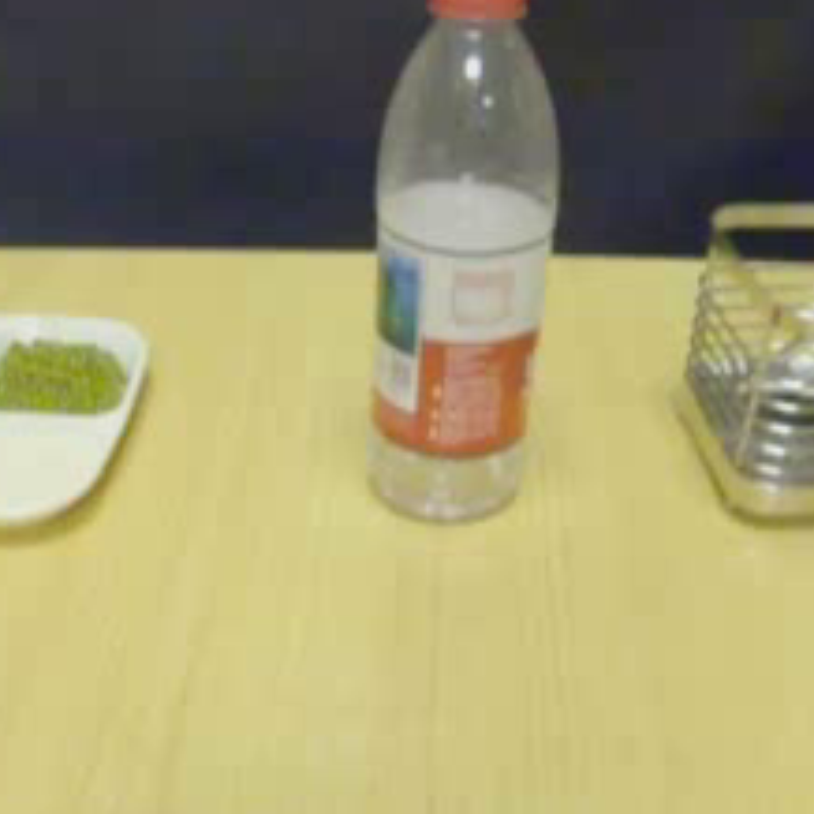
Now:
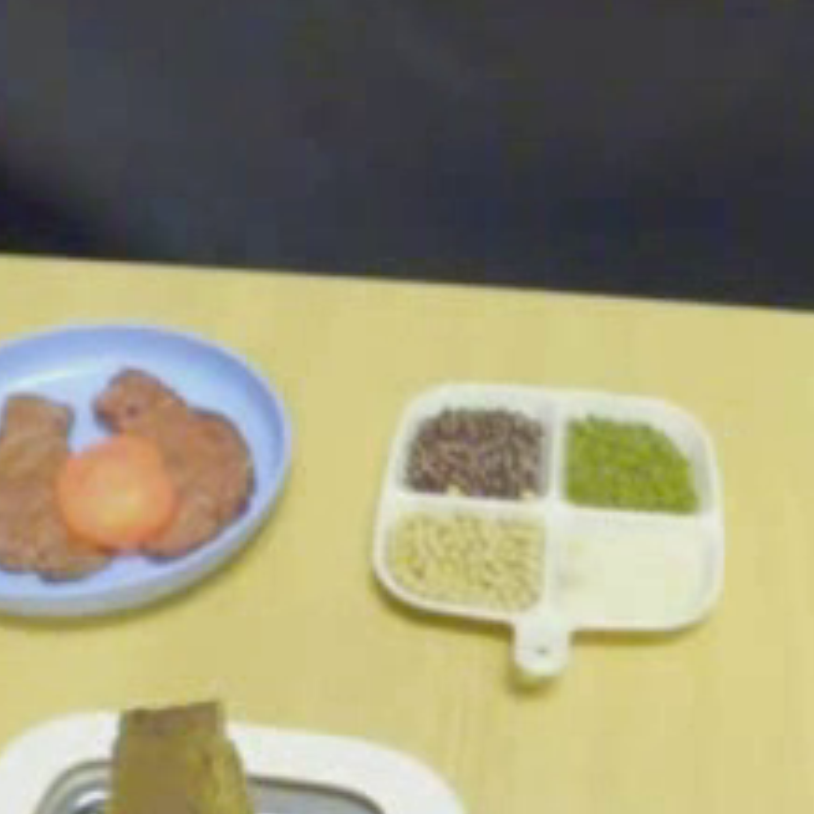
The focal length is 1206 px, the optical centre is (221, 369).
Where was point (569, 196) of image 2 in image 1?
[124, 166]
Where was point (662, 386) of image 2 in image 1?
[123, 312]
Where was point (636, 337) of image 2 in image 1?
[135, 279]
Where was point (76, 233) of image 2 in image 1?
out of view
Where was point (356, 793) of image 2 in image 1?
out of view
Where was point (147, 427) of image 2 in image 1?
out of view
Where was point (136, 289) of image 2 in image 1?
out of view
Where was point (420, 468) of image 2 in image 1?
out of view
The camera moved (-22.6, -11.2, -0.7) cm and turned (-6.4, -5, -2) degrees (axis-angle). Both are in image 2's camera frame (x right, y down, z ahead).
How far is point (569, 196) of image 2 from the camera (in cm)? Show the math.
In image 1: (124, 166)
Lens distortion: too large to triangulate
Estimated depth: about 79.1 cm
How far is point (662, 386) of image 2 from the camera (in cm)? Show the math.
In image 1: (123, 312)
Lens distortion: too large to triangulate
Estimated depth: about 62.5 cm
